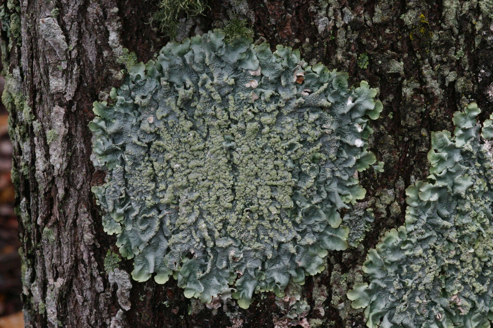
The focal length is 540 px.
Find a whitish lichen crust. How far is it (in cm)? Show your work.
Location: (231, 166)
Opposite edges: (99, 201), (377, 117)
Size in pixels = √((377 − 99)² + (201 − 117)²) = 290 px
True size ≈ 12.5 cm
Depth = focal length × true size / size in pixels = 540 × 12.5 / 290 = 23.3 cm
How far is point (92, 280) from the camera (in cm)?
24.8
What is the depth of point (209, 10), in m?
0.226
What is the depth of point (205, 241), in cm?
23.5
